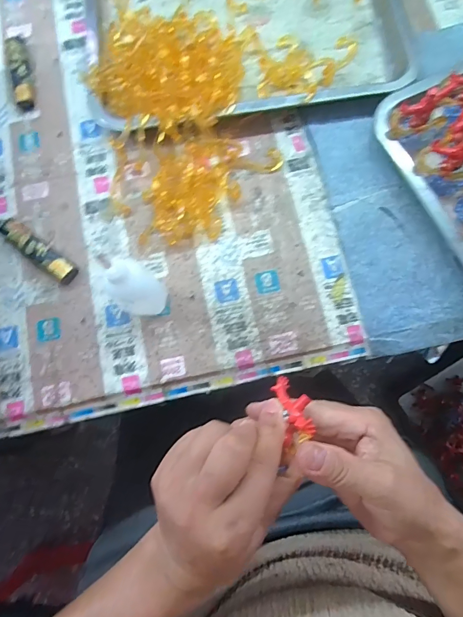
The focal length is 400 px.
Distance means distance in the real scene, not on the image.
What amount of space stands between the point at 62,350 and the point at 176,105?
9.31 inches

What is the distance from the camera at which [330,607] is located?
0.936 feet

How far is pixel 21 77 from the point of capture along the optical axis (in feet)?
1.346

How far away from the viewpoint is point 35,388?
0.339m

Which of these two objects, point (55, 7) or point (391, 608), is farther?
point (55, 7)

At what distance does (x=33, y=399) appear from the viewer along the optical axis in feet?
1.107

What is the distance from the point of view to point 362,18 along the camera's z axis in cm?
40.8

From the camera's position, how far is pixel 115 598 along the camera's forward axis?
26.6cm

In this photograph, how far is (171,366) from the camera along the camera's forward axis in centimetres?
33.6

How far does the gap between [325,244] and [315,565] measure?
28.9cm

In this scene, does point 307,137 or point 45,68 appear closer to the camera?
point 307,137

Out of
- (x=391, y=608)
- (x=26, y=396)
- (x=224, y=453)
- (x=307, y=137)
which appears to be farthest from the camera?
(x=307, y=137)

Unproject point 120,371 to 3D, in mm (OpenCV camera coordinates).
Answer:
(-91, 53, 337)

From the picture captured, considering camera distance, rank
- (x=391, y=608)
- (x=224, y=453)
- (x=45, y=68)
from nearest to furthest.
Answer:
(x=224, y=453), (x=391, y=608), (x=45, y=68)

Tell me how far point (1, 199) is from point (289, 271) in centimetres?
27.4

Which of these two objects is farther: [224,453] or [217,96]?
[217,96]

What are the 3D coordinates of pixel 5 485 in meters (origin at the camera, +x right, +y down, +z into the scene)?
(-0.549, 0.433, 0.999)

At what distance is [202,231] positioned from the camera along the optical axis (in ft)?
1.182

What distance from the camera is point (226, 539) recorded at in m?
0.210

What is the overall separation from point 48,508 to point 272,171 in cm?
99.3

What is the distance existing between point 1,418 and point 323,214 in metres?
0.323

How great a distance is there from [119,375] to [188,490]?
141 millimetres

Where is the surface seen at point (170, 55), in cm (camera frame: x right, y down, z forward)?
(-5.2, -22.3, 36.1)
